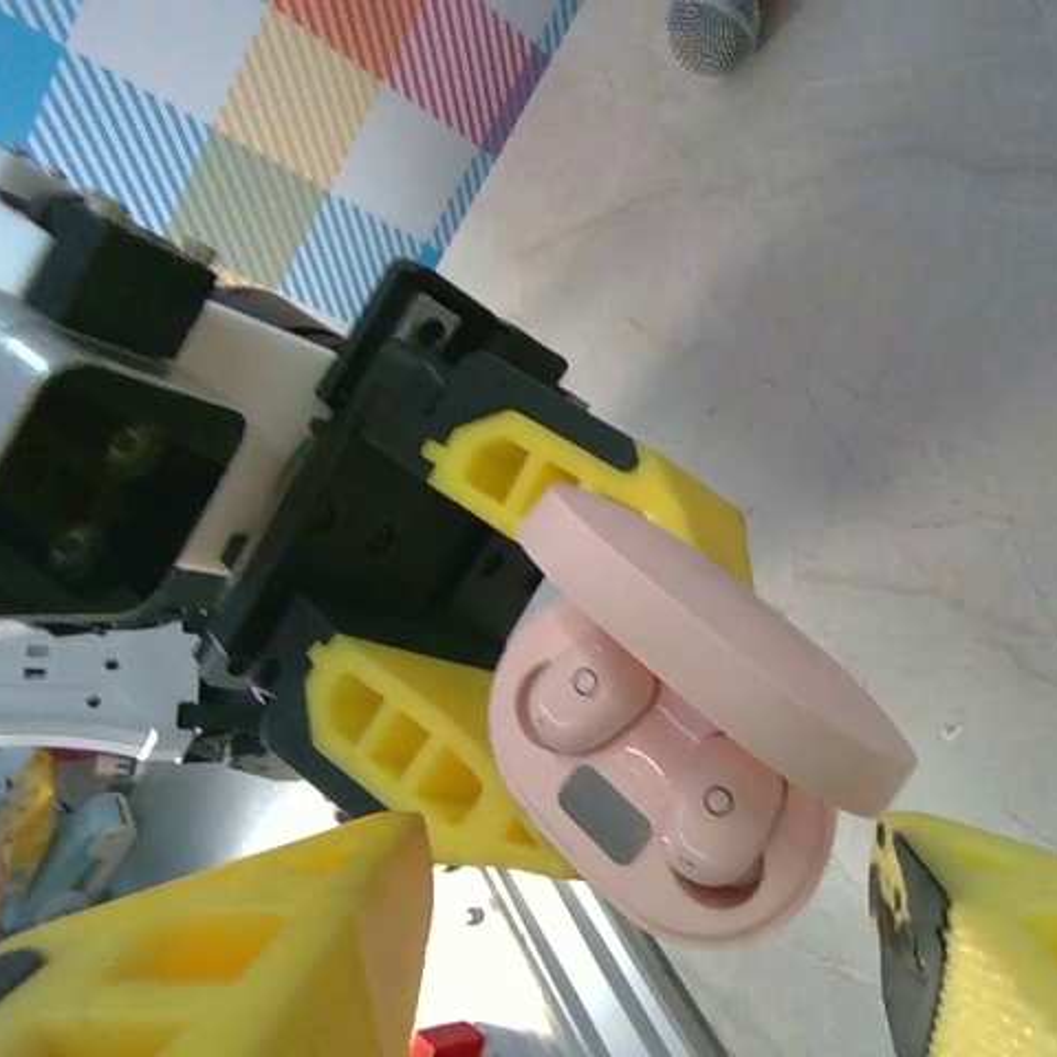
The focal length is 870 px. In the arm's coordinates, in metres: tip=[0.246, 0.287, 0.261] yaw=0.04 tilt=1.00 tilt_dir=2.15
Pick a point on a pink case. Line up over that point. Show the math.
Pink case: at (738, 670)
Where the gripper would land: (816, 853)
Gap right in the picture ≈ 0.011 m, ignoring height (the point only appears left of the landing spot because of the viewpoint)
Gap up in the picture ≈ 0.019 m
Picture right, in the arm's axes = (cos(yaw), sin(yaw)) = (cos(0.04), sin(0.04)) = (0.999, 0.040)
Picture up, in the arm's axes = (-sin(yaw), cos(yaw)) = (-0.040, 0.999)
Move = gap right × picture right + gap up × picture up = 0.011 × (0.999, 0.040) + 0.019 × (-0.040, 0.999) = (0.010, 0.019) m
New position = tip + move = (0.246, 0.287) + (0.010, 0.019) = (0.256, 0.306) m
Length of the move = √(0.010² + 0.019²) = 0.021 m
Lined up before moving (within 0.02 m)? 0.021 ≥ 0.02, so no
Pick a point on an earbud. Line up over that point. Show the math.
Earbud: at (591, 692)
Where the gripper would land: (816, 853)
Gap right in the picture ≈ -0.027 m
Gap up in the picture ≈ 0.023 m
Picture right, in the arm's axes = (cos(yaw), sin(yaw)) = (cos(0.04), sin(0.04)) = (0.999, 0.040)
Picture up, in the arm's axes = (-sin(yaw), cos(yaw)) = (-0.040, 0.999)
Move = gap right × picture right + gap up × picture up = -0.027 × (0.999, 0.040) + 0.023 × (-0.040, 0.999) = (-0.028, 0.022) m
New position = tip + move = (0.246, 0.287) + (-0.028, 0.022) = (0.218, 0.309) m
Length of the move = √((-0.028)² + 0.022²) = 0.036 m
Lined up before moving (within 0.02 m)? 0.036 ≥ 0.02, so no
